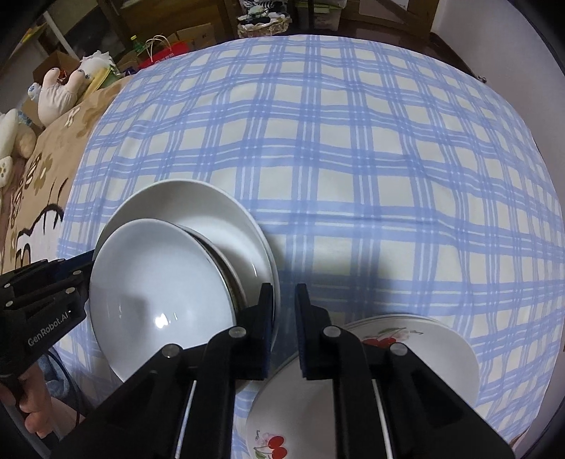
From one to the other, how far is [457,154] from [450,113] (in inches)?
2.80

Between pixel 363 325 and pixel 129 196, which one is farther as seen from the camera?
pixel 129 196

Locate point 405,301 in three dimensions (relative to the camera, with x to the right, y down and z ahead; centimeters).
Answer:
(9.4, 5.1, 14.0)

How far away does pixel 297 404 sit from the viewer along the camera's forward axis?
12.3 centimetres

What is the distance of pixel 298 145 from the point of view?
0.596 ft

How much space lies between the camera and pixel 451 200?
15.3 centimetres

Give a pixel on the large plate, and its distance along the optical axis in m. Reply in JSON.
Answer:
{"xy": [198, 204], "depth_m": 0.139}

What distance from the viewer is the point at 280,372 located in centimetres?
11.3

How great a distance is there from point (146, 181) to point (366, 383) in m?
0.253

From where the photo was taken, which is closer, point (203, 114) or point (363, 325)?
point (363, 325)

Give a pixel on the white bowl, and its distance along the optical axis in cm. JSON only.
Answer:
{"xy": [155, 282], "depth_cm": 12.4}

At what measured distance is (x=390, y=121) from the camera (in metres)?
0.183

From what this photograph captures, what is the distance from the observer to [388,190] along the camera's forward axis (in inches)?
6.34

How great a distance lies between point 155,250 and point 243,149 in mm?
121

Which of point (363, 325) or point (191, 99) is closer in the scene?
point (363, 325)

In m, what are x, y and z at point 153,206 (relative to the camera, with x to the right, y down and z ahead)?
(-0.089, -0.020, 0.133)

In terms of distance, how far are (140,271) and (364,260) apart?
0.519ft

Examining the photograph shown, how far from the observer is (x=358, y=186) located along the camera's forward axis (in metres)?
0.166

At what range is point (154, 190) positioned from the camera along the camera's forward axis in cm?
12.6
